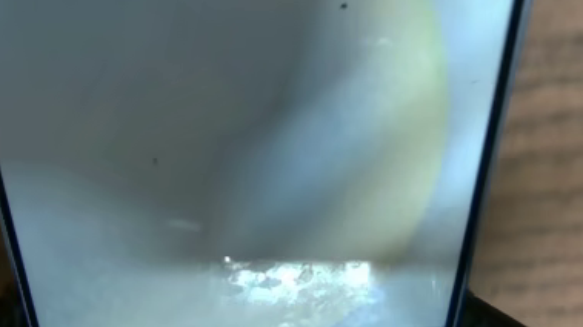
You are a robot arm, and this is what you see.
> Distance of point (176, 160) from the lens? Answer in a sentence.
From the lens, point (176, 160) is about 0.071 meters away.
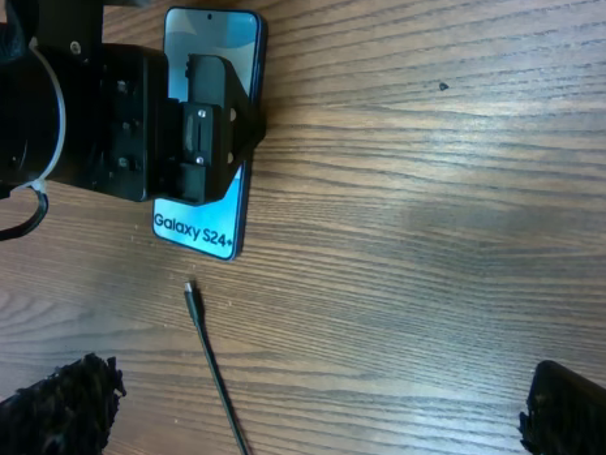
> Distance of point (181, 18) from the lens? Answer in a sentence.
From the lens, point (181, 18) is about 0.275 meters away.
